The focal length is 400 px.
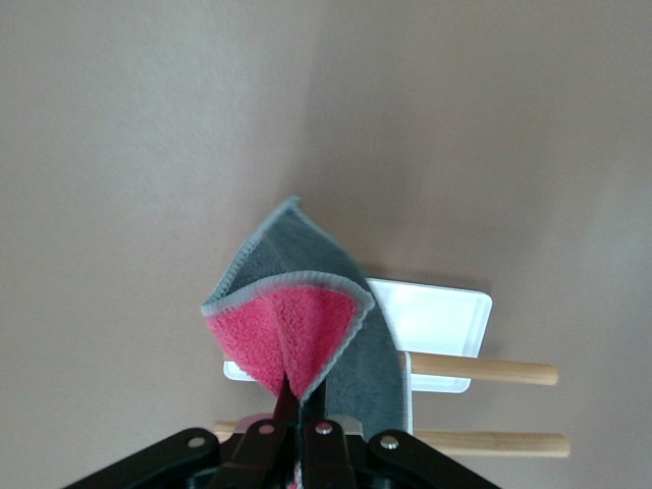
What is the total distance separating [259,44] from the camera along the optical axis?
0.297 m

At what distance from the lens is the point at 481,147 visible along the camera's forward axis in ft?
1.134

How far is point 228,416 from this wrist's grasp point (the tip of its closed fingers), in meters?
0.233

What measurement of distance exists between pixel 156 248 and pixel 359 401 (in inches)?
8.71

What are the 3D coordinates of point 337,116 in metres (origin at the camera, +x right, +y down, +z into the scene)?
(0.007, -0.107, 0.319)

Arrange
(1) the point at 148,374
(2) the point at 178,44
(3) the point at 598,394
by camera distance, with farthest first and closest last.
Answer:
(3) the point at 598,394 → (1) the point at 148,374 → (2) the point at 178,44

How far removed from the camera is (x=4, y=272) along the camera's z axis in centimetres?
30.2

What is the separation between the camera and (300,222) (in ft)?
1.081

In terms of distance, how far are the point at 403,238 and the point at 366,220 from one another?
39mm

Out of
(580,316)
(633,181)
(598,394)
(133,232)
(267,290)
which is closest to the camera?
(267,290)

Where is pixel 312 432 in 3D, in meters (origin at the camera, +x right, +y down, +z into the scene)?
(-0.005, 0.054, 0.116)

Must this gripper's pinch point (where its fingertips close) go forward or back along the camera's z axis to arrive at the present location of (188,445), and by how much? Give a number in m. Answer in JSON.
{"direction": "back", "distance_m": 0.058}

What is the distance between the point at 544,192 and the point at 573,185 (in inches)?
1.19

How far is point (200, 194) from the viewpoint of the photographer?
0.314m

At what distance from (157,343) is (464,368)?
0.247 metres

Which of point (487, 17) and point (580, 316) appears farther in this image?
point (580, 316)

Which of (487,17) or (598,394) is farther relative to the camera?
(598,394)

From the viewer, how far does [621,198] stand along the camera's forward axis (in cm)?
38.2

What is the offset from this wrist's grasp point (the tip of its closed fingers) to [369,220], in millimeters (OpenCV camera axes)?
(45, -87, 179)

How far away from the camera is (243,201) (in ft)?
1.054

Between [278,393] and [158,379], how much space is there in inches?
9.45

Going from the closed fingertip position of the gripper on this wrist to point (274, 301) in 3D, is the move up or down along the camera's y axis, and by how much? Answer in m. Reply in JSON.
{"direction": "up", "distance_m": 0.042}

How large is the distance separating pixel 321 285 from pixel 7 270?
0.946 feet

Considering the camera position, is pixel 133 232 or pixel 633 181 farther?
pixel 633 181

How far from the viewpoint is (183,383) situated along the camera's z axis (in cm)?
34.7

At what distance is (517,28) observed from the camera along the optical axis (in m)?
0.328

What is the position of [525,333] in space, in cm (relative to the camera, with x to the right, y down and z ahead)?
(19.9, 8.6, 39.8)
